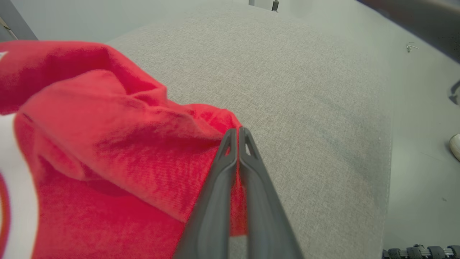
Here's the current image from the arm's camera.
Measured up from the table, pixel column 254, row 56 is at 0 millimeters.
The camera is 152 millimeters above the table.
